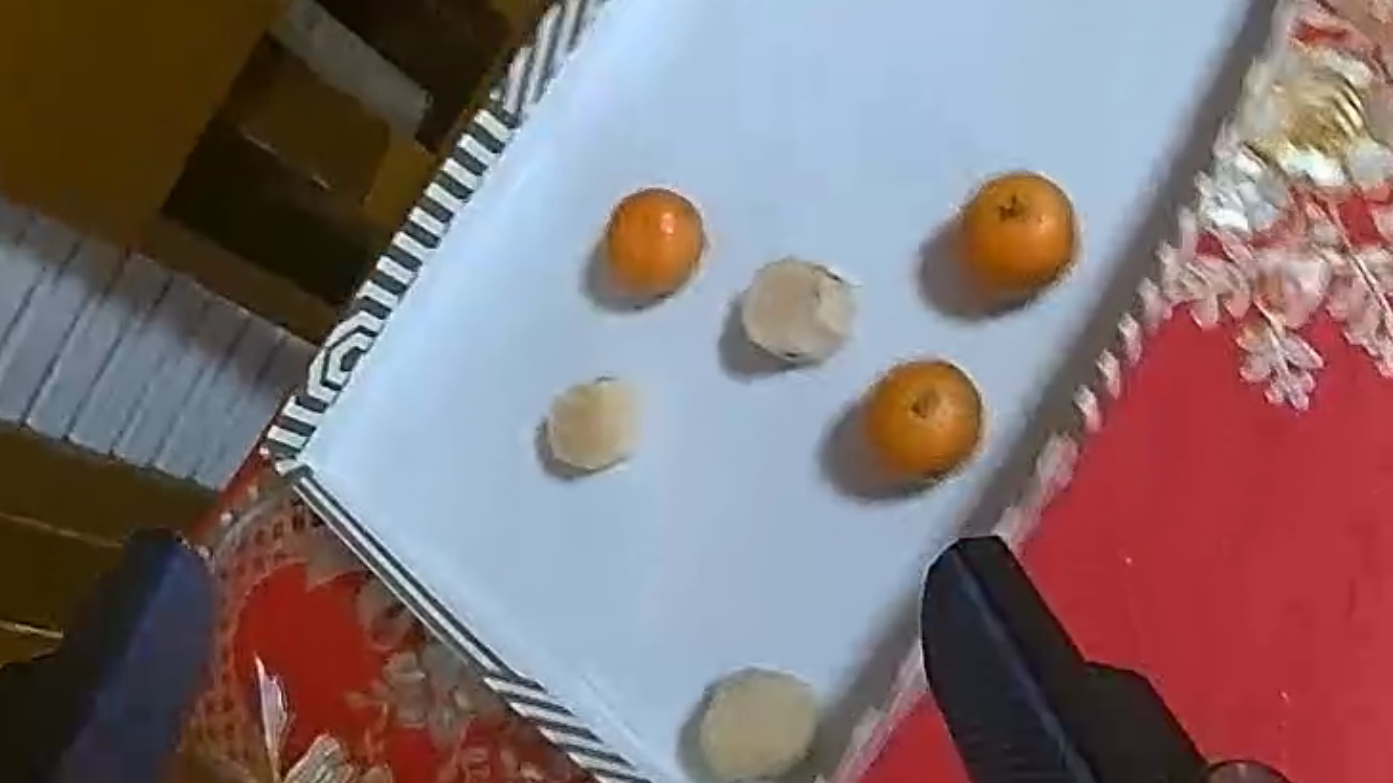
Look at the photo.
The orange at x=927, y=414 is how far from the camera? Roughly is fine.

around 11 inches

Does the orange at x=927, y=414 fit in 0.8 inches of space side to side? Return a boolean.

false

